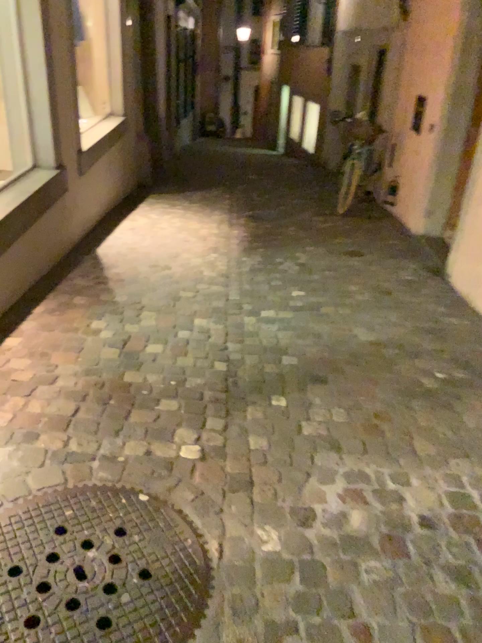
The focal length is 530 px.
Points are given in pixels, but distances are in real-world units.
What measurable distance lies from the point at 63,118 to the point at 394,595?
136 inches

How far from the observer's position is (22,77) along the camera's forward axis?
3.51m

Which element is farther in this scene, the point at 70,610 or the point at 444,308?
the point at 444,308

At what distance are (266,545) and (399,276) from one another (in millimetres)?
3043

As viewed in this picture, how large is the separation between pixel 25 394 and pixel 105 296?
120 cm

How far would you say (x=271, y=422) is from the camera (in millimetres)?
2227

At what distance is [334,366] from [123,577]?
5.09ft

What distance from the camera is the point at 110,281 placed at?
11.7 feet

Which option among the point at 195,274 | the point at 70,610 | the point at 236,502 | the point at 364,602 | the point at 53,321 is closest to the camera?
the point at 70,610

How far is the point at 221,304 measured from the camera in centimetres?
344

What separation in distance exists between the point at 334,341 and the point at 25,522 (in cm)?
187

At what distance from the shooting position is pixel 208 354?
2748 mm

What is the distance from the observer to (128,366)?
2516 millimetres

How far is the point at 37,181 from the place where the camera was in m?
3.47

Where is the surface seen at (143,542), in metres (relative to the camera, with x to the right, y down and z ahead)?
(-0.29, 0.67, 1.58)

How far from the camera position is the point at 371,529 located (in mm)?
1687

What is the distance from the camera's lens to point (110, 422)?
2.10 meters

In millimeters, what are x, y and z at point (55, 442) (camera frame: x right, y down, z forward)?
(-674, 465, 1951)

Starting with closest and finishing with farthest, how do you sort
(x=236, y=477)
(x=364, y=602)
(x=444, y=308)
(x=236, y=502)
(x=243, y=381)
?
(x=364, y=602)
(x=236, y=502)
(x=236, y=477)
(x=243, y=381)
(x=444, y=308)

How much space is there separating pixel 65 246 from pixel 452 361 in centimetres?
279

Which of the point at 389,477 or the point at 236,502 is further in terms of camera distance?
the point at 389,477

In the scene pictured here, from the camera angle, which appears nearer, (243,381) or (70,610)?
(70,610)

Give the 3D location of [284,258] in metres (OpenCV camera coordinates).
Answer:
(0.37, -0.47, 4.53)
